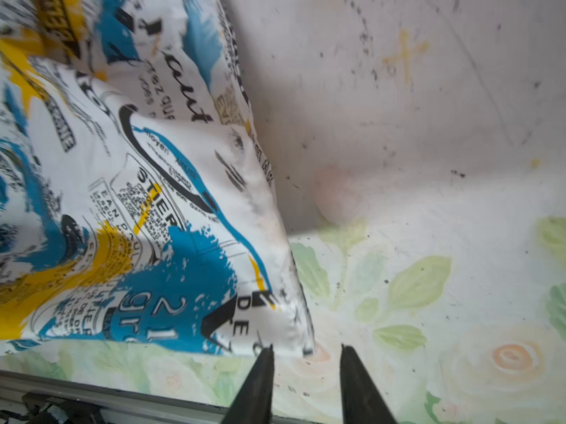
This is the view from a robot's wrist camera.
After spinning the image half a turn, is the printed garment at (130, 242) on the right-hand side? Yes
Should a person facing the camera turn right to look at the printed garment at (130, 242)? Yes
